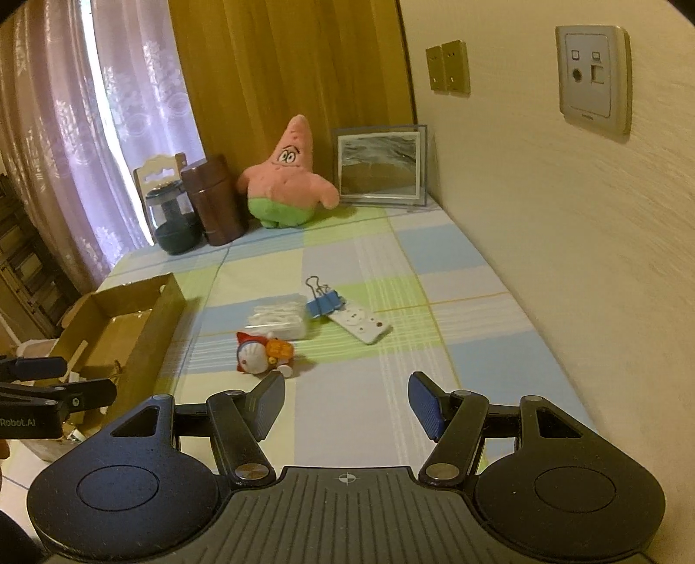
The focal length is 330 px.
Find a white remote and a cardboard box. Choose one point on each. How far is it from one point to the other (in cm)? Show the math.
White remote: at (353, 318), depth ≈ 40.4 cm
Cardboard box: at (126, 324), depth ≈ 50.7 cm
Difference in the image plane ≈ 42.1 cm
Depth difference = 50.7 - 40.4 = 10.3 cm
Distance = √(difference in the image plane² + depth difference²) = √(42.1² + 10.3²) = 43.3 cm
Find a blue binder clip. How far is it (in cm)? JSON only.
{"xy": [326, 300], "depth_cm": 41.6}
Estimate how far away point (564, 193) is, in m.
0.247
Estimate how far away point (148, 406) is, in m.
0.076
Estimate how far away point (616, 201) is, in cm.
17.7
